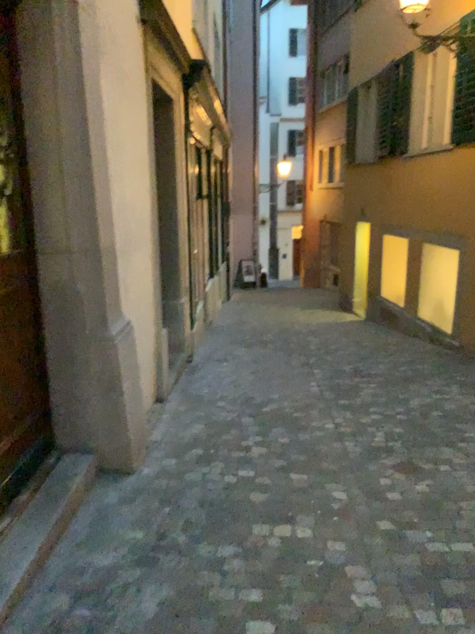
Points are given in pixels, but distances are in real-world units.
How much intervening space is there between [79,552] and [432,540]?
1.58 meters

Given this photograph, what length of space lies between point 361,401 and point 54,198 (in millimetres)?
3115

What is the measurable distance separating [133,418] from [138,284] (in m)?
1.04

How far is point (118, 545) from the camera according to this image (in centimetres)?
229

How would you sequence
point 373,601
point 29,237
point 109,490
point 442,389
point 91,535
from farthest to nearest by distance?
point 442,389
point 109,490
point 29,237
point 91,535
point 373,601

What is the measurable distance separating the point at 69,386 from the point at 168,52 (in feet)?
9.87

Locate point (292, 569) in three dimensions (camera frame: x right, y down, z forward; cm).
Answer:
(23, 107, 217)

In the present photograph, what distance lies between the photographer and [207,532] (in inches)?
95.3

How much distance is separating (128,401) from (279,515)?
105 cm

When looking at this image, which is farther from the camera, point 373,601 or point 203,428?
point 203,428

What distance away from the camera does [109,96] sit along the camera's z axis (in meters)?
3.26

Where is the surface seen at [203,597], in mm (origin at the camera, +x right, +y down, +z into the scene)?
(-126, 1075, 1982)

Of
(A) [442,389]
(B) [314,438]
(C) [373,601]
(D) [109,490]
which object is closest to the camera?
(C) [373,601]

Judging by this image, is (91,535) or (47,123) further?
(47,123)

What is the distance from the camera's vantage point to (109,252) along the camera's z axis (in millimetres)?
2893

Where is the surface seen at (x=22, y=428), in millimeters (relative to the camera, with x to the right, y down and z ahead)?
(-1028, 568, 2535)

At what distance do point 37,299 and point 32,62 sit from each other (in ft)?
3.70

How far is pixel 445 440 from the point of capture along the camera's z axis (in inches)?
145

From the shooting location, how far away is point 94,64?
2666mm

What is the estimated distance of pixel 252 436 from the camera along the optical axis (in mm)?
3686

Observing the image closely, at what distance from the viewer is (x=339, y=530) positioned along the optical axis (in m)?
2.50

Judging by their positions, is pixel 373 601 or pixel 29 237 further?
pixel 29 237

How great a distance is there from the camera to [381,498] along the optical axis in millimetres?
2838
